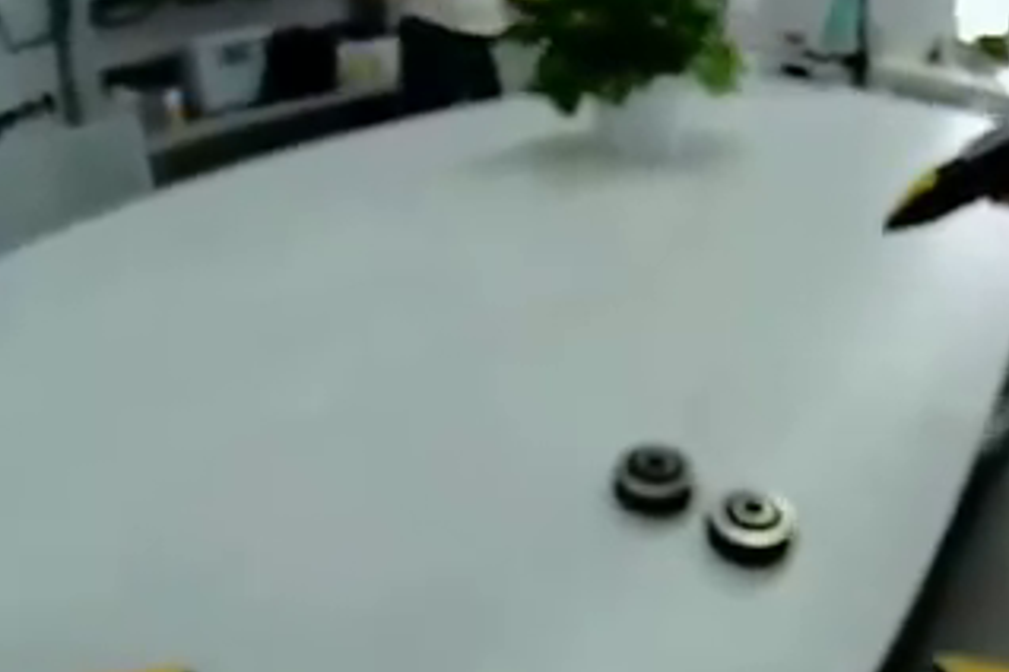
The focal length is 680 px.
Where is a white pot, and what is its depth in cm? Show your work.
Pixel: (642, 125)
Endpoints: (594, 120), (683, 120)
Size in pixels = 683 - 594 = 89 px
Physical size ≈ 13.3 cm
Distance = focal length · physical size / size in pixels = 680 · 13.3 / 89 = 101.6 cm
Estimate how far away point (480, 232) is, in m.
0.71
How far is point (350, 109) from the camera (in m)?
2.76
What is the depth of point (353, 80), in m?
2.35
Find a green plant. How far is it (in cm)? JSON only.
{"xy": [613, 26], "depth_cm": 84.0}
